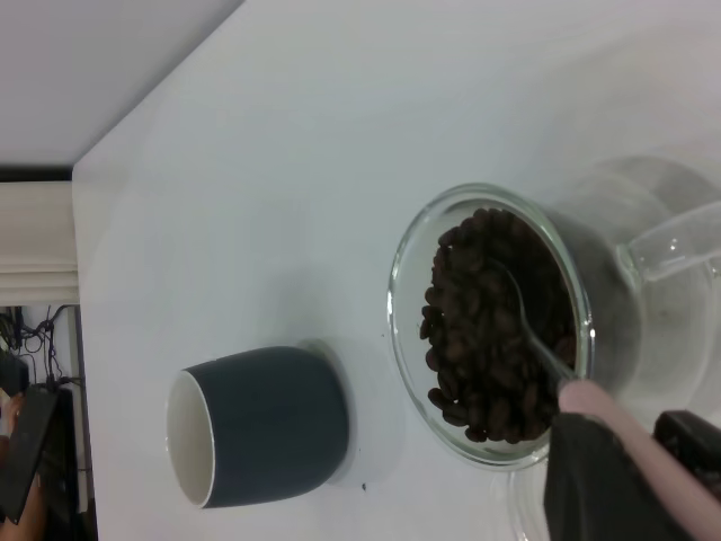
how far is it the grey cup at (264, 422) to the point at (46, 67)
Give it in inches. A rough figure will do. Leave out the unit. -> 17
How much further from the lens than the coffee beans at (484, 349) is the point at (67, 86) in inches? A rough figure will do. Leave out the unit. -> 18
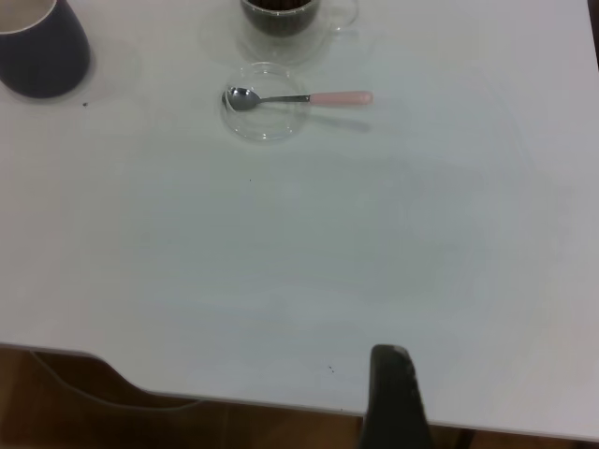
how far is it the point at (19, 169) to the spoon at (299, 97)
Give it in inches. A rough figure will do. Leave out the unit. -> 11
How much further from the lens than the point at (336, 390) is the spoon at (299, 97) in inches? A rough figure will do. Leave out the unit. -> 4
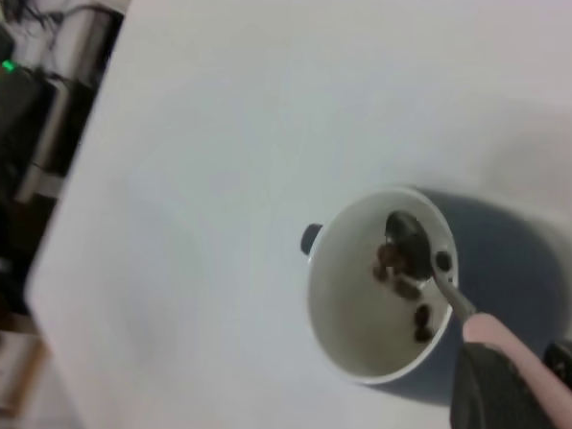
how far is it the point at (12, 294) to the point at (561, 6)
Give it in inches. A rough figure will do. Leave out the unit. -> 78
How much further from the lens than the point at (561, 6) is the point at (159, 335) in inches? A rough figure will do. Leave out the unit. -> 9
